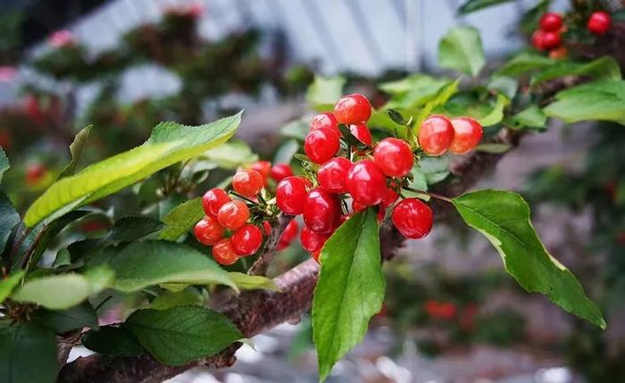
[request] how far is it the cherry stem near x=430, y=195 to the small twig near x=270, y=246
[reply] Approx. 0.06 metres.
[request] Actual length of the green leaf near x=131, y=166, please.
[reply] Approx. 0.07 metres.
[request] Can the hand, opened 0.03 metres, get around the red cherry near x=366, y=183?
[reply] Yes.
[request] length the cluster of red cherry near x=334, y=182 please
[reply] Approx. 0.11 metres.
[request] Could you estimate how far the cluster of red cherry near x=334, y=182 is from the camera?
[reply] Approx. 0.31 metres.
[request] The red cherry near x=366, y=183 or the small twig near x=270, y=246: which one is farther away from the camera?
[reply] The small twig.
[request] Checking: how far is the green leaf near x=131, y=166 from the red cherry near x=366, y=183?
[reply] Approx. 0.08 metres.
